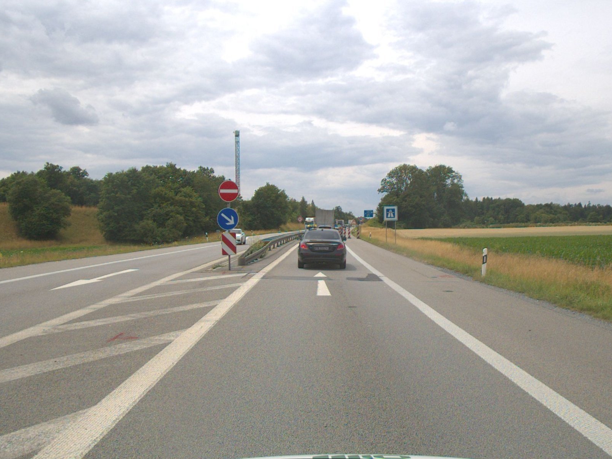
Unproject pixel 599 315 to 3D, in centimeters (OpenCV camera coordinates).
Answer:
(544, 152, 1127)

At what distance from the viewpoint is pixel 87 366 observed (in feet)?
22.7

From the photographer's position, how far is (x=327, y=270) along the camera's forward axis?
74.7 ft

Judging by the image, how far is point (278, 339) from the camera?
8.53 meters

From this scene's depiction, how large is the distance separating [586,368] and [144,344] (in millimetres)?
5375

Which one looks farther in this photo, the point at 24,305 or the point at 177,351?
the point at 24,305

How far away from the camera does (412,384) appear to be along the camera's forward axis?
6116mm

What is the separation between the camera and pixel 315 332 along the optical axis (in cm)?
919

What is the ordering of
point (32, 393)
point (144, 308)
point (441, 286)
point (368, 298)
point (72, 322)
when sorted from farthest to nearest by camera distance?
point (441, 286), point (368, 298), point (144, 308), point (72, 322), point (32, 393)

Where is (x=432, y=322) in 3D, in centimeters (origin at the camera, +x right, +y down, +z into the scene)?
(215, 149, 1037)

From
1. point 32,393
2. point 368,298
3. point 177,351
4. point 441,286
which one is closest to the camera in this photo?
point 32,393

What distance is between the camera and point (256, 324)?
9800mm

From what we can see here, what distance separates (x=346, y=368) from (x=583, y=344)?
3.66 m

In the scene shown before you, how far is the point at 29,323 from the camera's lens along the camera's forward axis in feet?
31.8

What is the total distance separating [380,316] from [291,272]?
35.5 ft

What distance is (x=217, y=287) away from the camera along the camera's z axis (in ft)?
52.4

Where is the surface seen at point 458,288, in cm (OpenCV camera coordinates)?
(407, 150, 1638)

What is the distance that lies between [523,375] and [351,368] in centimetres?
185

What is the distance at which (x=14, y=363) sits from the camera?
22.7ft

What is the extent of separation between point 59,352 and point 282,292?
789cm

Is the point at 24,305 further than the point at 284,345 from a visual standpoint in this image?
Yes

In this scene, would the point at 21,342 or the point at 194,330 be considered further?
the point at 194,330

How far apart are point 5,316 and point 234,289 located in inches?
232
